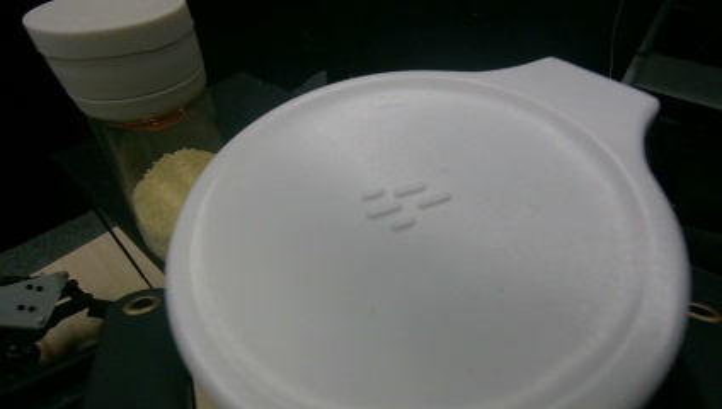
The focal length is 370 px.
What's the distance to pixel (613, 40) from the camera position?
=> 1.84 m
Of the two, pixel (707, 179) and pixel (155, 276), which is closest to the camera?
=> Pixel (155, 276)
What's the z-distance of pixel (414, 29) from the camera?
=> 1.49 m
Under 3 m from the camera, pixel (630, 41)?
=> Yes
Quick one: depth of pixel (642, 55)?
=> 1.77 m
Estimate depth: pixel (591, 21).
=> 1.86 m
